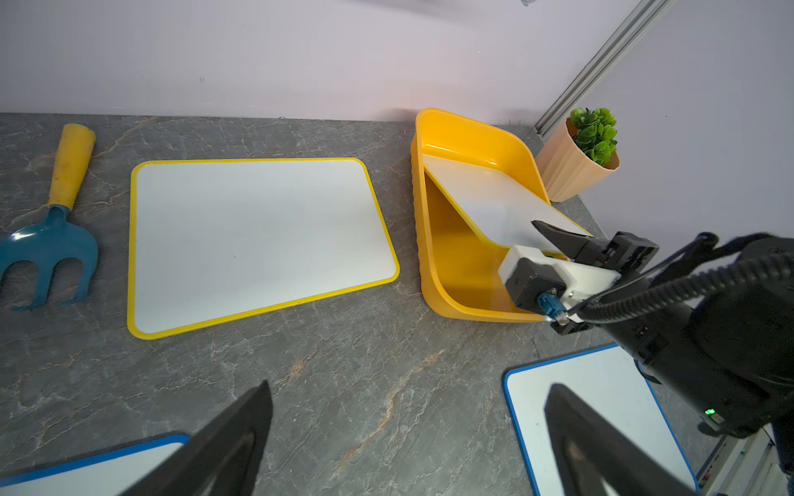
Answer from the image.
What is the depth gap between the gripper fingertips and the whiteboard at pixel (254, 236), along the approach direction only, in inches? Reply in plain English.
Ignoring sideways offset, the whiteboard at pixel (254, 236) is ahead of the fingertips along the tool axis by 10.1 in.
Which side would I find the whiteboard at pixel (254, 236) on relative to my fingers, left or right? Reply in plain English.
Aligning the TCP with the whiteboard at pixel (254, 236) requires a shift to the left.
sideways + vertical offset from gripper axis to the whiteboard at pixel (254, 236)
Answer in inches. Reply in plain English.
To center the whiteboard at pixel (254, 236) on the tool axis, the gripper moves 7.3 in left and 2.5 in down.
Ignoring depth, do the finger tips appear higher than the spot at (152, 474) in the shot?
Yes.
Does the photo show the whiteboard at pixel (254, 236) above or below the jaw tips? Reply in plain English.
The whiteboard at pixel (254, 236) appears above the jaw tips in the photo.
